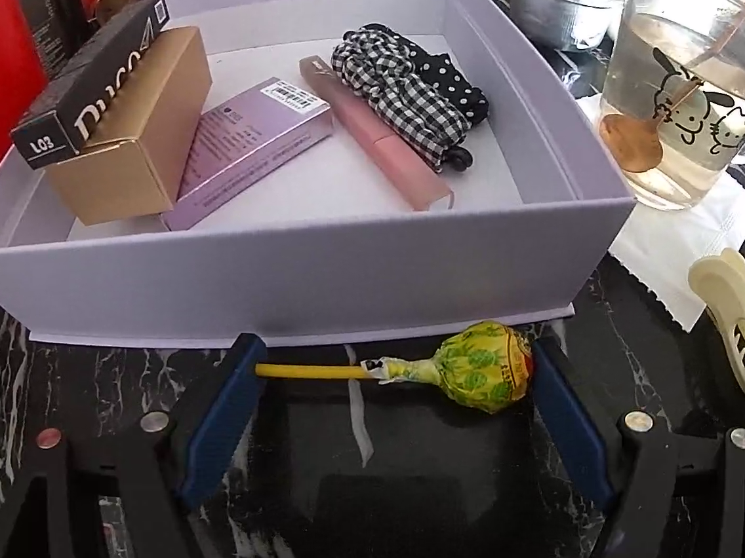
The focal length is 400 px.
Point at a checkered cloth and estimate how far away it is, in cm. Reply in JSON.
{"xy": [370, 61], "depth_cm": 17.6}
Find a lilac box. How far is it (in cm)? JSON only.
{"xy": [275, 120], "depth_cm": 16.9}
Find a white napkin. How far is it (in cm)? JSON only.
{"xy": [658, 247], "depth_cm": 14.9}
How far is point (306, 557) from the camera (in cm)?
8.3
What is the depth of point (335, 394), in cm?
11.6
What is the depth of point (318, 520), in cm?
9.1
